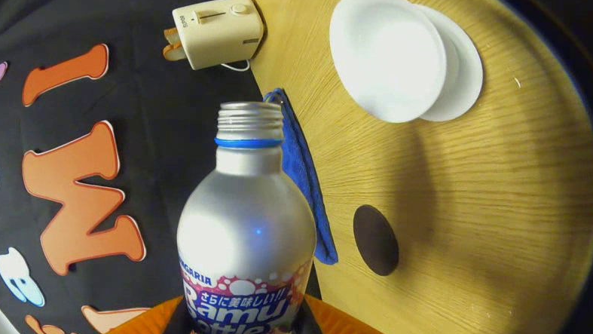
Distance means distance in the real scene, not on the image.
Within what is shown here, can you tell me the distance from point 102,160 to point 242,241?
0.54m

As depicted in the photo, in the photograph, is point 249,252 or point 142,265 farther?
point 142,265

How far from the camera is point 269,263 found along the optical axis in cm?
8.2

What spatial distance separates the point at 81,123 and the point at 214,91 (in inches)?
14.11

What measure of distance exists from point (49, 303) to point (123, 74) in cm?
78.5

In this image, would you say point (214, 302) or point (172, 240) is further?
point (172, 240)

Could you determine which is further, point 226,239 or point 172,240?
point 172,240

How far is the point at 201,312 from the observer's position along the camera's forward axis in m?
0.09

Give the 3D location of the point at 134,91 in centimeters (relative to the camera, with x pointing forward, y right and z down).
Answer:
(49.1, -39.2, -24.2)

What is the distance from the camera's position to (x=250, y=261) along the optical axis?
7.9 cm

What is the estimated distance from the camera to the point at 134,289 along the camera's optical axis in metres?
0.40

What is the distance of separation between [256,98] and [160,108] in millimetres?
241

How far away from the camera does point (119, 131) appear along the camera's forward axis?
0.45 m

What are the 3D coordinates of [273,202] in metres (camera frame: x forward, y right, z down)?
(0.091, -0.008, 0.015)

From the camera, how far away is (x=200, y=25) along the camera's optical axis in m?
0.32

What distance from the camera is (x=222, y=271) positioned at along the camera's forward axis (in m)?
0.08

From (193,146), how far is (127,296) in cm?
45.0

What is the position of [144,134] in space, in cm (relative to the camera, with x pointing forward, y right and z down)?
(47.4, -34.2, -9.9)

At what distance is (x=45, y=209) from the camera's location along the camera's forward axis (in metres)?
0.34

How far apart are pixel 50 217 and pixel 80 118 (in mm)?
303

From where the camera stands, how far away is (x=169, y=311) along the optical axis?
0.09 m
